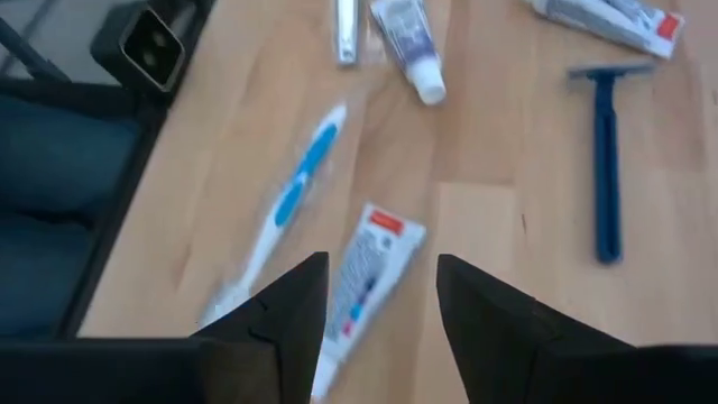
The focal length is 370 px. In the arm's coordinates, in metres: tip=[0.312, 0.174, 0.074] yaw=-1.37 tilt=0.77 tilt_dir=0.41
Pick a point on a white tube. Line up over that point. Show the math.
White tube: pixel (365, 275)
Where the gripper would land: (409, 303)
Gap right in the image ≈ -0.021 m
Gap up in the image ≈ 0.012 m
Image right, in the arm's axes = (cos(yaw), sin(yaw)) = (cos(-1.37), sin(-1.37)) = (0.199, -0.980)
Image up, in the arm's axes = (-sin(yaw), cos(yaw)) = (0.980, 0.199)
Move = gap right · image right + gap up · image up = -0.021 · (0.199, -0.980) + 0.012 · (0.980, 0.199) = (0.008, 0.023) m
Target = tip + move = (0.312, 0.174) + (0.008, 0.023) = (0.320, 0.197) m
Length of the move = √(0.008² + 0.023²) = 0.024 m
Lined up to begin with (within 0.02 m)? 0.024 ≥ 0.02, so no
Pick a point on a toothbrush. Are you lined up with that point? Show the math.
Toothbrush: pixel (286, 213)
Where the gripper would land: (409, 303)
Gap right in the image ≈ -0.067 m
Gap up in the image ≈ 0.050 m
Image right, in the arm's axes = (cos(yaw), sin(yaw)) = (cos(-1.37), sin(-1.37)) = (0.199, -0.980)
Image up, in the arm's axes = (-sin(yaw), cos(yaw)) = (0.980, 0.199)
Move = gap right · image right + gap up · image up = -0.067 · (0.199, -0.980) + 0.050 · (0.980, 0.199) = (0.036, 0.076) m
Target = tip + move = (0.312, 0.174) + (0.036, 0.076) = (0.348, 0.250) m
Length of the move = √(0.036² + 0.076²) = 0.084 m
Lined up (within 0.02 m)? 0.084 ≥ 0.02, so no
